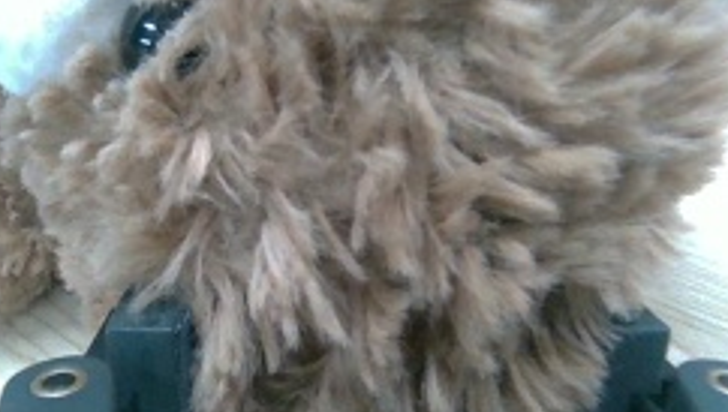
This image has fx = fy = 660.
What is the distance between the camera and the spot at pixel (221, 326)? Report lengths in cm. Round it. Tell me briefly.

Estimated at 6 cm.

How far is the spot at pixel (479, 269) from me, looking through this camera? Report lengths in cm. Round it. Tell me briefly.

Roughly 6 cm.

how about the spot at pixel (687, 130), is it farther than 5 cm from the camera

Yes.

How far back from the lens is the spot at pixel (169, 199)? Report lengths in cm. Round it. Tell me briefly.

It's 6 cm away.

